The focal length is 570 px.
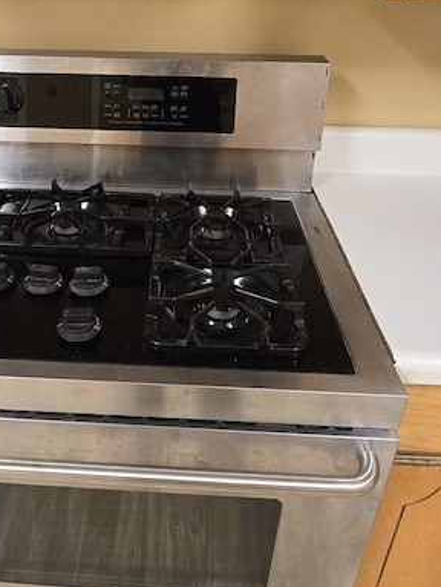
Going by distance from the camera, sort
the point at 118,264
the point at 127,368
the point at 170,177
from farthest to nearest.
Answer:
1. the point at 170,177
2. the point at 118,264
3. the point at 127,368

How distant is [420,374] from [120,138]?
661mm

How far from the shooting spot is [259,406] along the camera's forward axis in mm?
756

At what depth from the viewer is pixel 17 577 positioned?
982 millimetres

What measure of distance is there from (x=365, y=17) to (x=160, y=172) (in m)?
0.53

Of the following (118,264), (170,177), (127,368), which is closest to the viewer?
(127,368)

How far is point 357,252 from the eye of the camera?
1.01 meters

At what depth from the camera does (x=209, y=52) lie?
1135 mm

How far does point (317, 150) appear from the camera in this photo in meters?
1.13

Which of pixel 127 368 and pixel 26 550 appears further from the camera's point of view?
pixel 26 550

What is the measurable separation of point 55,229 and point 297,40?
63 centimetres

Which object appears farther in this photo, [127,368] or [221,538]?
[221,538]

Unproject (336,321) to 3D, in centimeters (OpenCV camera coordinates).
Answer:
(16, 3, 86)

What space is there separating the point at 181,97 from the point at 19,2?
0.40 meters

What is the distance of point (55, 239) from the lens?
3.14 feet

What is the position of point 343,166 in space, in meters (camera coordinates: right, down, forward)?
(0.26, -0.29, 1.26)

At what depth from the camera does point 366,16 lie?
3.70 feet

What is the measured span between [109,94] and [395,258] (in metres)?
0.59

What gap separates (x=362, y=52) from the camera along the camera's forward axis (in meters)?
1.17

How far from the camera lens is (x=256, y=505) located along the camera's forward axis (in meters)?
0.91

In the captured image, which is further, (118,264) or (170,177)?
(170,177)

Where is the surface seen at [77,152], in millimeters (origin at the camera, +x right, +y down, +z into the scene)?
(-290, -286, 1100)

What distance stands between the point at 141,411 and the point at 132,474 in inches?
3.6
